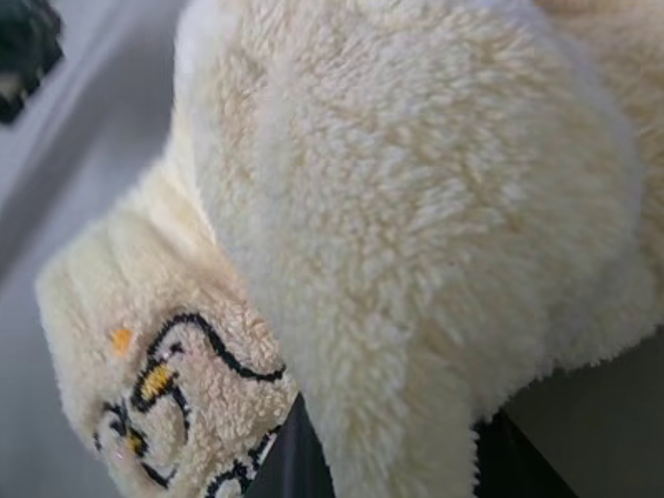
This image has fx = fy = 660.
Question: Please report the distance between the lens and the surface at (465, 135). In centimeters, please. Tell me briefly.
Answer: That's 6.5 centimeters.

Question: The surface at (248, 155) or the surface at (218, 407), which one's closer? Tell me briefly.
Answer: Going with the surface at (248, 155).

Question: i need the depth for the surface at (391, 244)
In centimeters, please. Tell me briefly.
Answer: That's 6.1 centimeters.

